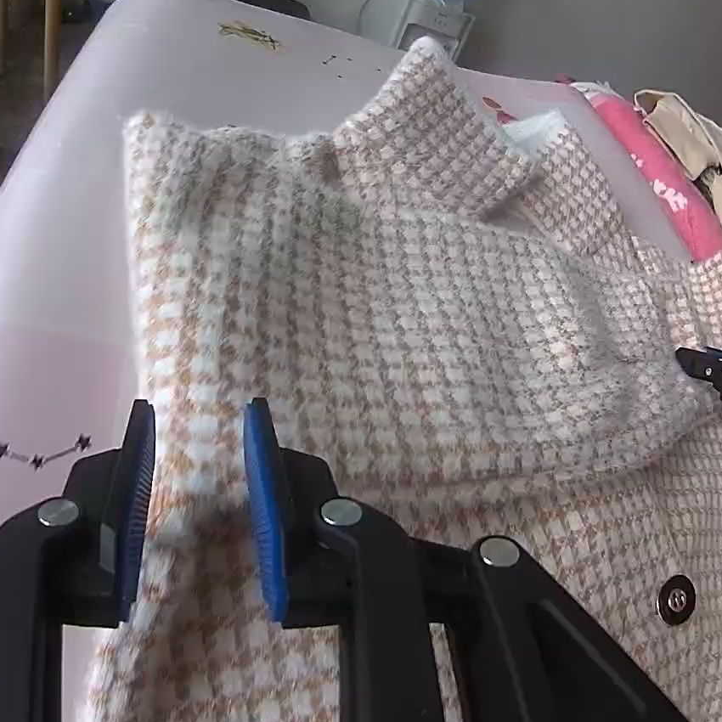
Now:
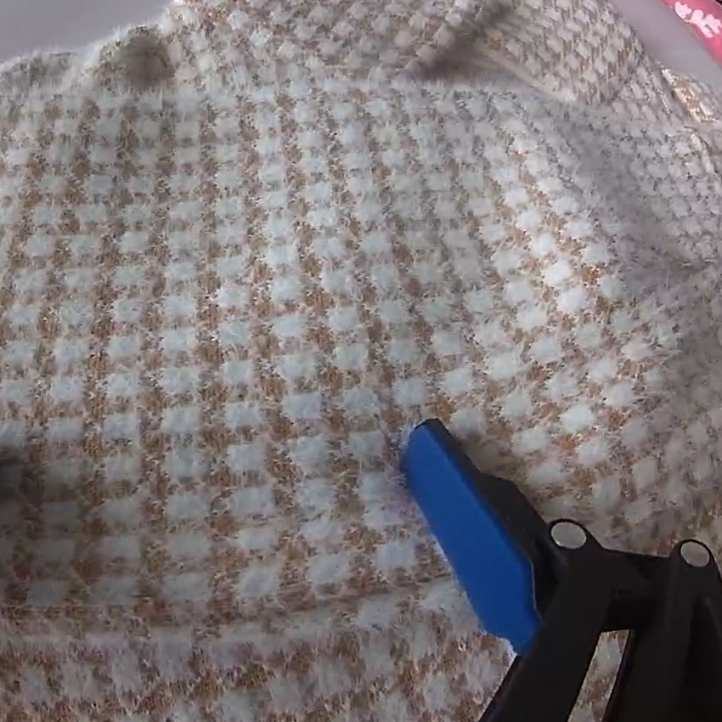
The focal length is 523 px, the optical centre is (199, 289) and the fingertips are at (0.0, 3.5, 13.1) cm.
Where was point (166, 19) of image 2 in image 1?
[338, 135]
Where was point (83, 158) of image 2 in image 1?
[319, 223]
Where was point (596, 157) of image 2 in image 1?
[581, 289]
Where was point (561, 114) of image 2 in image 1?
[564, 259]
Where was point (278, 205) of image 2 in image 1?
[420, 284]
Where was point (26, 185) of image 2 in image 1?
[290, 225]
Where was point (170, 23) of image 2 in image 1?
[341, 140]
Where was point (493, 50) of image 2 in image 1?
[525, 207]
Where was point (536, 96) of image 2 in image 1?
[551, 245]
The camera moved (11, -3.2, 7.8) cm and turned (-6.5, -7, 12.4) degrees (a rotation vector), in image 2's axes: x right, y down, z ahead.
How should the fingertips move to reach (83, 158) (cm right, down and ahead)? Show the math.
In image 1: (319, 223)
Lens distortion: small
Without the rotation = (319, 223) rotated by (6.5, 7, -12.4) degrees = (367, 125)
Disparity in x = 367 - 83 = 284 px
Pixels from centre = 367 - 199 = 168 px
Depth = (focal length * move right - pixels from centre * move ahead) / disparity = (523 * 11 - 168 * 7.8) / 284 = (5753 - 1310.4) / 284 = 4442.6 / 284 = 15.6 cm
Right of the camera ~ -3.6 cm
Down from the camera ~ -4.1 cm
From the fingertips = (right, down, depth) - fingertips = (-3.6, -4.1, 15.6) - (0.0, 3.5, 13.1) = (-3.6, -7.6, 2.5) cm
Would closing now pinch that exact spot? no
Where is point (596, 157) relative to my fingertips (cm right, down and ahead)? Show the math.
In image 1: (581, 289)
Lens distortion: too large to triangulate
Depth by eye ~ 14.6 cm
Right of the camera ~ 14.5 cm
Down from the camera ~ -4.8 cm
From the fingertips = (right, down, depth) - fingertips = (14.5, -4.8, 14.6) - (0.0, 3.5, 13.1) = (14.5, -8.3, 1.5) cm
Would closing now pinch that exact spot? no
